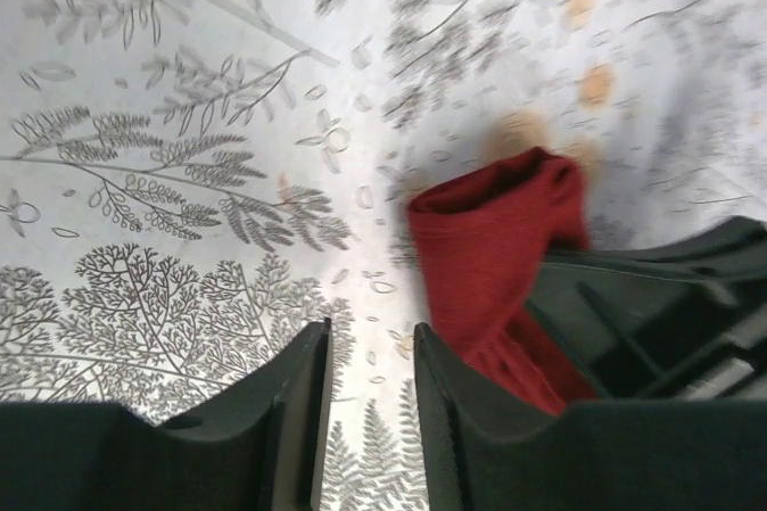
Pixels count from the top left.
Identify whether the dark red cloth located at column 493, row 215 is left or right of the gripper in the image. right
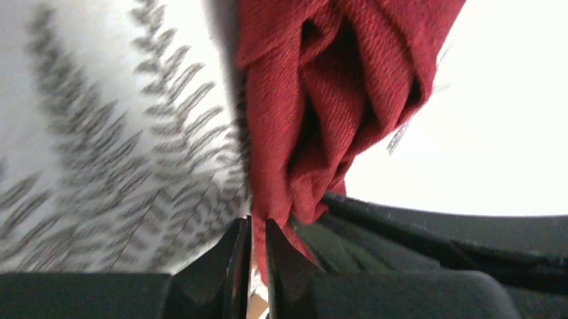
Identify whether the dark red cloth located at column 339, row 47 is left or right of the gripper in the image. right
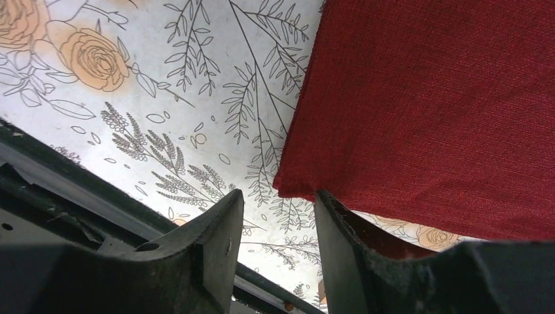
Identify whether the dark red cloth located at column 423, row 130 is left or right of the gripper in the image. right
